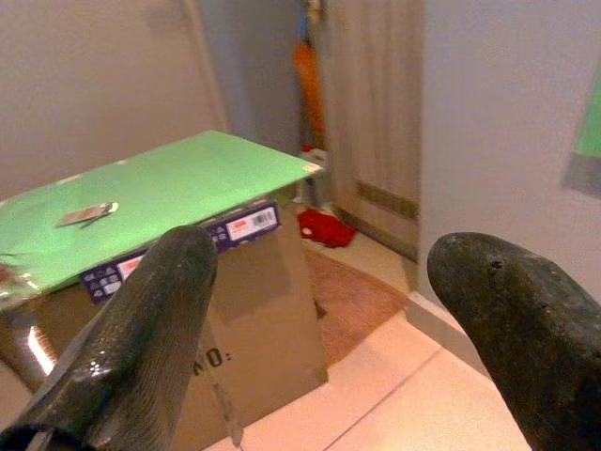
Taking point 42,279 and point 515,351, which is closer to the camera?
point 515,351

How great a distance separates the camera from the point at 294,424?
796 mm

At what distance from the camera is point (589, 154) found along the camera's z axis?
0.500 metres

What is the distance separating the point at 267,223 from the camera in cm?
56.9

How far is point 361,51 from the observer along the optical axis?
961 mm

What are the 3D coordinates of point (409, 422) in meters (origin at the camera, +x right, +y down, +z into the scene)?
(0.230, 0.411, 0.771)

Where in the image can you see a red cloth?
[324, 225]

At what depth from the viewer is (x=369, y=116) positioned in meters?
1.026

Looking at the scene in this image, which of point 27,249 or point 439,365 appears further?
point 439,365

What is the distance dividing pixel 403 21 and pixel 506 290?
35.55 inches

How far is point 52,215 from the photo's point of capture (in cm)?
61.7

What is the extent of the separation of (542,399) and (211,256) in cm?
7.5

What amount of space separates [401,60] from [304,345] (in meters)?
0.676

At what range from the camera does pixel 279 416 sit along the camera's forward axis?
32.01 inches

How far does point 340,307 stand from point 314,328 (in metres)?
0.255

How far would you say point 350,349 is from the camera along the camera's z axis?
92.5 centimetres

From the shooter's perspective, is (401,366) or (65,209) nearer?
(65,209)

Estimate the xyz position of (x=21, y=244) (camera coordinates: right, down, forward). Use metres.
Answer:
(-0.397, 0.033, 0.542)
